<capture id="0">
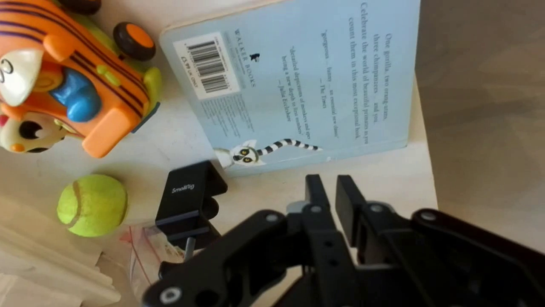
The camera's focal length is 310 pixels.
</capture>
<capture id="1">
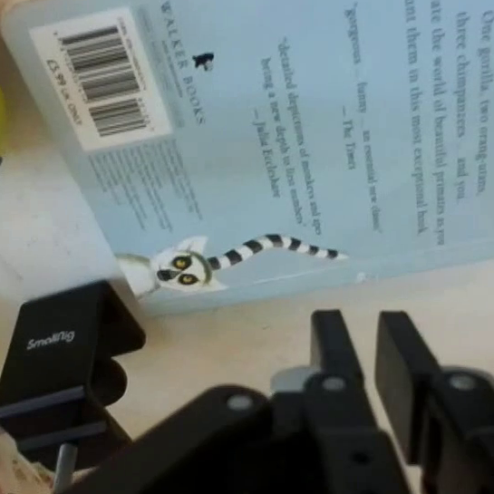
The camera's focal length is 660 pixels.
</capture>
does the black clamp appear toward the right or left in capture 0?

Left

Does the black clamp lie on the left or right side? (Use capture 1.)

Left

